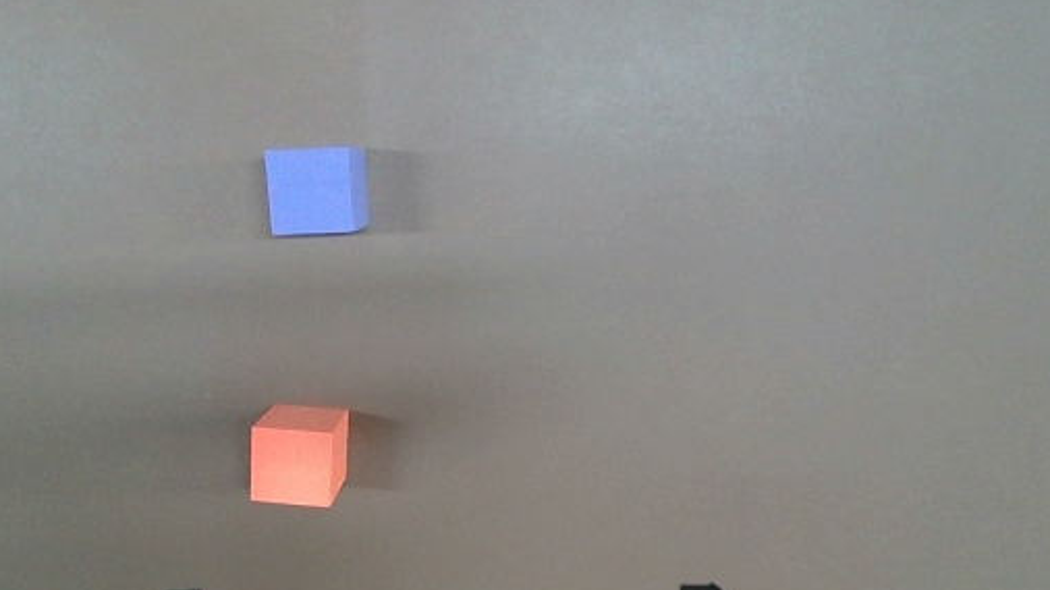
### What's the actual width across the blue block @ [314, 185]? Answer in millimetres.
The blue block @ [314, 185]: about 69mm.

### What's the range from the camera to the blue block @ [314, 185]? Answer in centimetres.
57cm, roughly.

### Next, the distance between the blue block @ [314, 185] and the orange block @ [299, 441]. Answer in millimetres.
Roughly 191mm.

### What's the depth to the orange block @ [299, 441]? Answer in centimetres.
Looks like 60cm.

